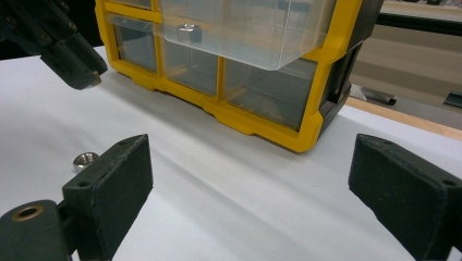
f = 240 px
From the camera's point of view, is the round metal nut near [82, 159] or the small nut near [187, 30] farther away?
the round metal nut
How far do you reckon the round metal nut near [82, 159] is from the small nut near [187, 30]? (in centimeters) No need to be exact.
16 centimeters
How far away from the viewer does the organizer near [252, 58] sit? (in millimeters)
164 millimeters
